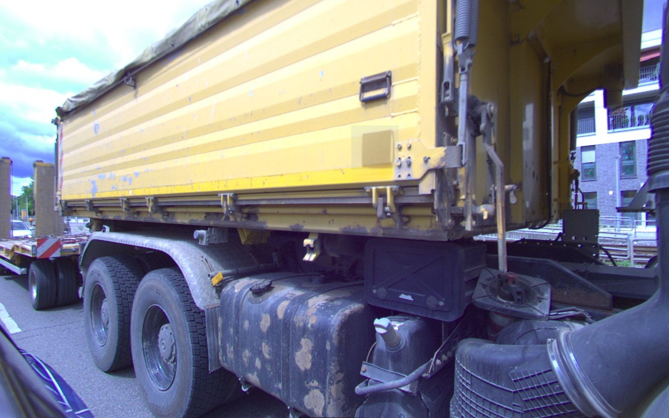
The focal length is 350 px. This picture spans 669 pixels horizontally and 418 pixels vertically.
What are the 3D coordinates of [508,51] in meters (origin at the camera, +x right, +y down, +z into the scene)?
(0.62, -0.53, 1.21)

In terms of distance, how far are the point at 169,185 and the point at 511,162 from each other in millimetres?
2044

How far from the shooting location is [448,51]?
106 centimetres

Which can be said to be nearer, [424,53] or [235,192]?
[424,53]

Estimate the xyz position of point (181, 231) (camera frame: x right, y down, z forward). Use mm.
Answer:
(-1318, 209, 3105)

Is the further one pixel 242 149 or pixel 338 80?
pixel 242 149

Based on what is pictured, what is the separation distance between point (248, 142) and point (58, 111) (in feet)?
11.3

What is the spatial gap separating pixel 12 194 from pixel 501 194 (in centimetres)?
1578

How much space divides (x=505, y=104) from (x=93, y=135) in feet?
11.3

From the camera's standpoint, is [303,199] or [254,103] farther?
[303,199]

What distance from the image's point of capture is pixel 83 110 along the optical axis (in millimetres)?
3427

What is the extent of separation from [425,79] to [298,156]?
2.93 feet

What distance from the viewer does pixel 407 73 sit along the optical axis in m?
1.16

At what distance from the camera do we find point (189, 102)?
1889 millimetres

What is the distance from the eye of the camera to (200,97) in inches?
65.5

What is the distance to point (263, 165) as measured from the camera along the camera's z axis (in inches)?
74.6

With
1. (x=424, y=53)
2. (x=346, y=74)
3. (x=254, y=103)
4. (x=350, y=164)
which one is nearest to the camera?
(x=424, y=53)

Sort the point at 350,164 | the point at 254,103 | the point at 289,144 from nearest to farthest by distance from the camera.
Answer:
1. the point at 254,103
2. the point at 350,164
3. the point at 289,144

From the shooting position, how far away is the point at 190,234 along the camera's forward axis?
273 centimetres

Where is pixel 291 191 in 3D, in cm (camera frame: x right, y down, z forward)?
(-19, -8, 176)

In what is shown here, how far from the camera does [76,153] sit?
3.61 meters

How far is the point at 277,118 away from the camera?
73.4 inches

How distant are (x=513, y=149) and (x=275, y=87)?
96cm
